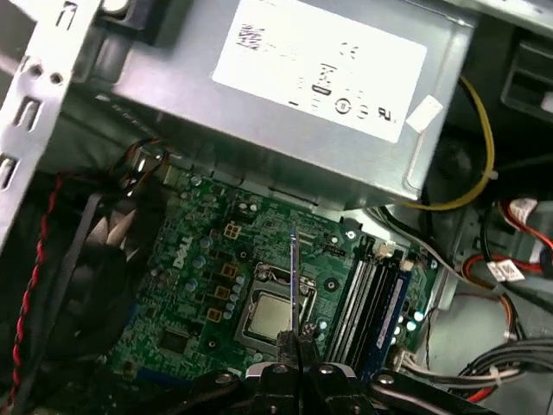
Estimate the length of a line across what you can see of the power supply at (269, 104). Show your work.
Real size ≈ 12.6 cm
Endpoints: (138, 104), (448, 104)
Size in the image = 448 - 138 = 310 px
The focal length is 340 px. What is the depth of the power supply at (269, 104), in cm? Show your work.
Distance = focal length · real size / size in the image = 340 · 12.6 / 310 = 13.8 cm
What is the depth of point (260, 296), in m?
0.27
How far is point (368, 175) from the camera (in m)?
0.14
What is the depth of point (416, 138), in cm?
13.8
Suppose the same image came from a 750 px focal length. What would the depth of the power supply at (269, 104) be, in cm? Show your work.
Distance = focal length · real size / size in the image = 750 · 12.6 / 310 = 30.5 cm
